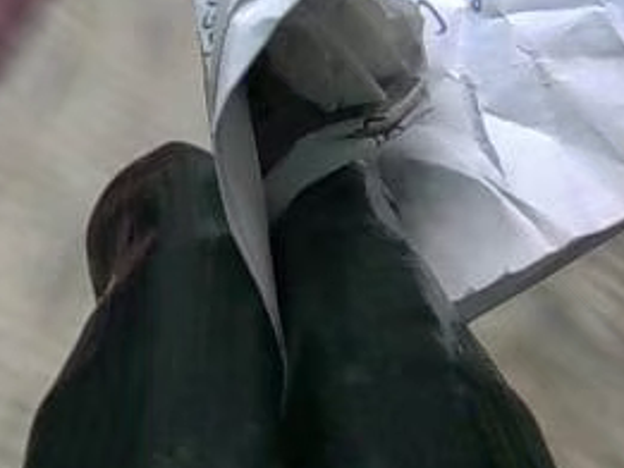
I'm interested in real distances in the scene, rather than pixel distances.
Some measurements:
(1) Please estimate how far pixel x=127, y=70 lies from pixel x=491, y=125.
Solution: Best guess: 25.0 in.
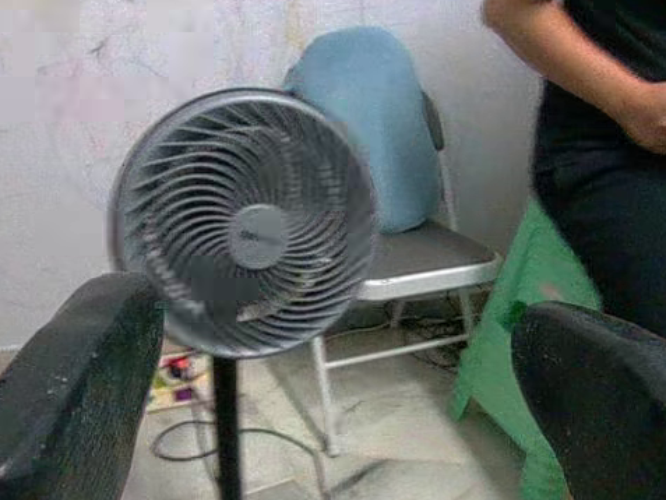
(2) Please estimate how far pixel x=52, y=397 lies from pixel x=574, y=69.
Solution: Best guess: 36.0 in.
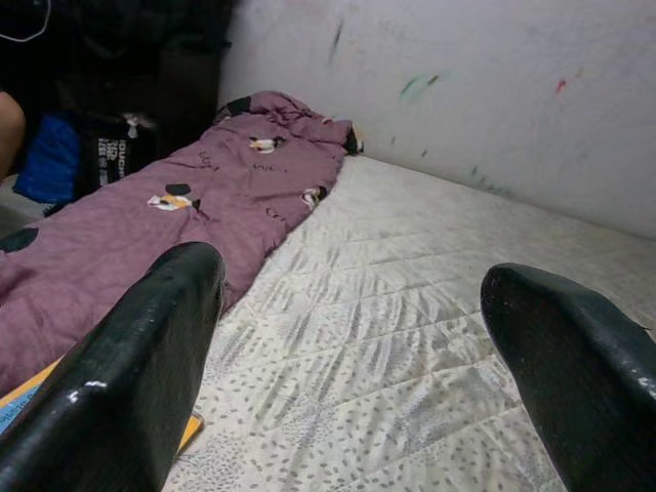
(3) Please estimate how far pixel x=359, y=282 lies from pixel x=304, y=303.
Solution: Best guess: 5.3 in.
